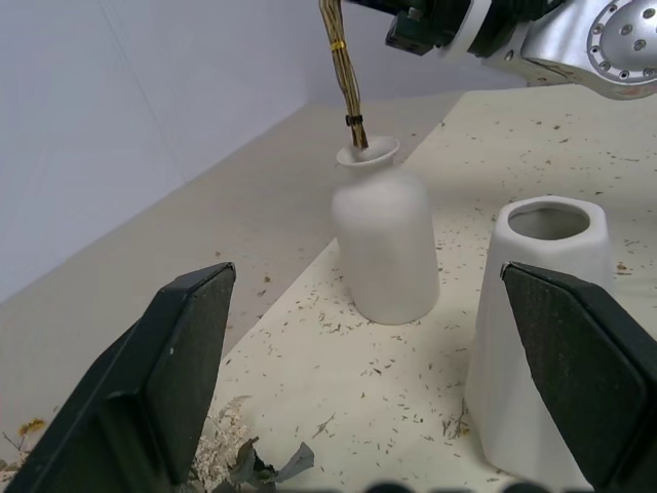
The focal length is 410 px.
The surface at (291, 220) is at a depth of 0.524m.
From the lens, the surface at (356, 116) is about 0.269m away.
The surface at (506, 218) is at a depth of 0.168m.
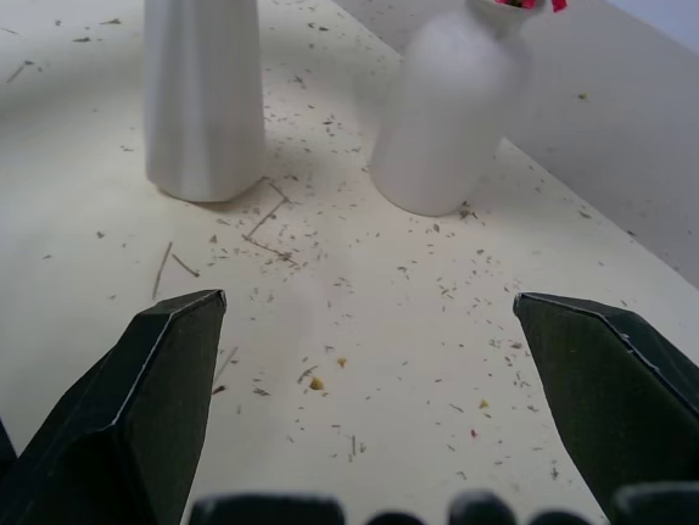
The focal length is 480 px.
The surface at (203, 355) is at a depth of 0.089m.
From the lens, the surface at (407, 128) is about 0.287m away.
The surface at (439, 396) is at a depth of 0.253m.
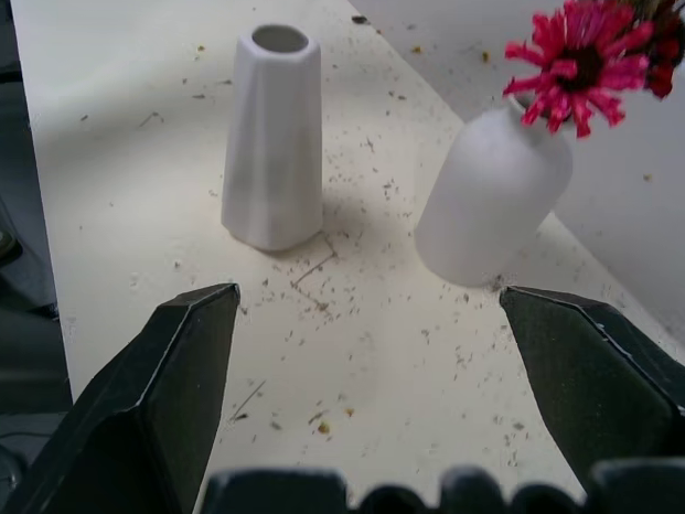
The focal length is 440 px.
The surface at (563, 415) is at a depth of 0.081m.
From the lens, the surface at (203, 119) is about 0.391m away.
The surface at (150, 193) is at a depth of 0.330m.
